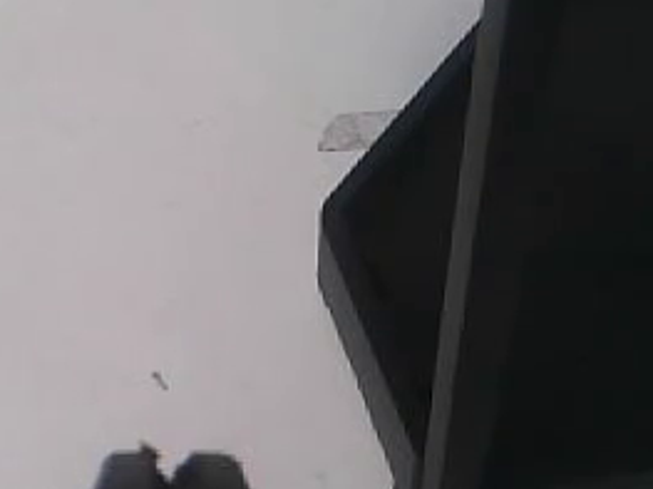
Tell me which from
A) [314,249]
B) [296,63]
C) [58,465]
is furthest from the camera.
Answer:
[296,63]

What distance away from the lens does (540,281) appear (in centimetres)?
36.6

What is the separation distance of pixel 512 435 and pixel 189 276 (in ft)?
0.394

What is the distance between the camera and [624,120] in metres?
0.425

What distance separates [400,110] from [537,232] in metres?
0.092

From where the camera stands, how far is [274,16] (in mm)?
516

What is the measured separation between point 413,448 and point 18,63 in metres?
0.263

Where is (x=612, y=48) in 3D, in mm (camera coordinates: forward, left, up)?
(457, -101, 70)

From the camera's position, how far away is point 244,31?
1.662ft

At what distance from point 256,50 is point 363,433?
0.206 meters

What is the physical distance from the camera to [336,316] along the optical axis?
1.204 feet

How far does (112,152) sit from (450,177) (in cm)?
12.4

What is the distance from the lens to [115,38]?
501 mm

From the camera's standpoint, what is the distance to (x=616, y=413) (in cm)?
32.4

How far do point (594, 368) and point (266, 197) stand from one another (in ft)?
0.432

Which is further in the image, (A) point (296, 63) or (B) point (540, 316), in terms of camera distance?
(A) point (296, 63)

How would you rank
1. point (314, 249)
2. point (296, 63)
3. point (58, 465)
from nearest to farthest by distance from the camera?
point (58, 465), point (314, 249), point (296, 63)

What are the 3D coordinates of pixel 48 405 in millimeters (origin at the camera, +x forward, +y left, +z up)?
(341, 79, -46)

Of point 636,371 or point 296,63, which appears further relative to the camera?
point 296,63

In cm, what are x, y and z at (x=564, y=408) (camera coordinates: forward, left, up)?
(32.4, -5.9, -4.1)

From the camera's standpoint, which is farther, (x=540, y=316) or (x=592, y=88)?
(x=592, y=88)

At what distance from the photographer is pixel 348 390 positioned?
13.83 inches

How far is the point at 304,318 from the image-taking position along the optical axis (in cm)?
37.4
